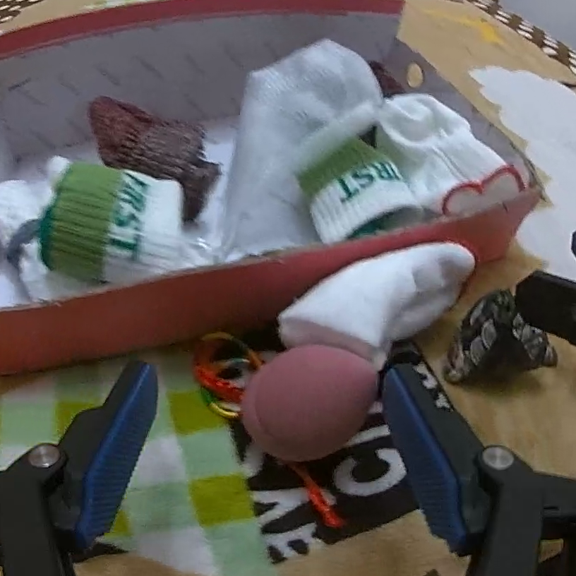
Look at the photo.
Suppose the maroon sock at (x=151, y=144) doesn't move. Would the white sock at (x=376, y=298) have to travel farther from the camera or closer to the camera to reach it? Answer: farther
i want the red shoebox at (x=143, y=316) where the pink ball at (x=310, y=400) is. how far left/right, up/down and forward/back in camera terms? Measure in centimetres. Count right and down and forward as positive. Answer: [5.8, 2.0, -3.1]
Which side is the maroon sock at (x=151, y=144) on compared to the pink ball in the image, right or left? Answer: left
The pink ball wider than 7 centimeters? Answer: nope
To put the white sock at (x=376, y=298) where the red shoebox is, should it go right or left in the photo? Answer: left
